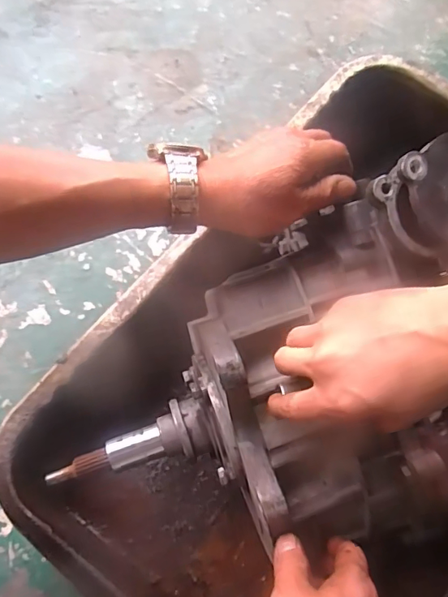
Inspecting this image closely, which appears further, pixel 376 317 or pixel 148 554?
pixel 148 554

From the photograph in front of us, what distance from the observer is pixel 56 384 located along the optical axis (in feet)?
1.426

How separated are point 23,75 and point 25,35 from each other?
77mm

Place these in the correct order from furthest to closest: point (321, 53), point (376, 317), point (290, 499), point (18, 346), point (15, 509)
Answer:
1. point (321, 53)
2. point (18, 346)
3. point (15, 509)
4. point (290, 499)
5. point (376, 317)

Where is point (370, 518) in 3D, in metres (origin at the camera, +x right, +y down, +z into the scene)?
(0.113, 0.171, 0.361)

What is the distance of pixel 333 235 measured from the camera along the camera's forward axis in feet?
1.217

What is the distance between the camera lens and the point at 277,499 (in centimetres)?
32.8

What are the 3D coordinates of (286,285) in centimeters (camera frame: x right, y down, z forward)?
(4.8, -0.8, 37.0)

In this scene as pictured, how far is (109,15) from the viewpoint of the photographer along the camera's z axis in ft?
2.461

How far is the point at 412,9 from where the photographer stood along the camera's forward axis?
2.453ft

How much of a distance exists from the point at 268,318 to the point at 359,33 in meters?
0.573

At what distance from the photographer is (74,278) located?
1.943 feet

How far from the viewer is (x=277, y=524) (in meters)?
0.352

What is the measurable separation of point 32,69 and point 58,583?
637mm

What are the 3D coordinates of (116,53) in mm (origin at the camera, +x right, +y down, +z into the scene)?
(-148, -341, 720)

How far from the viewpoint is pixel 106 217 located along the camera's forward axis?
319mm

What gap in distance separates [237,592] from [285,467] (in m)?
0.186

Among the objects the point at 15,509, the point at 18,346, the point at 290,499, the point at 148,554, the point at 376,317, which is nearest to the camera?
the point at 376,317

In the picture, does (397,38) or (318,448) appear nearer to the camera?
(318,448)

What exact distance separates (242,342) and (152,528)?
0.792 ft

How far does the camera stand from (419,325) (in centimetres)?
25.0

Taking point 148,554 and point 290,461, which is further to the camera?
point 148,554

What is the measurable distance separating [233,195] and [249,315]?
87mm
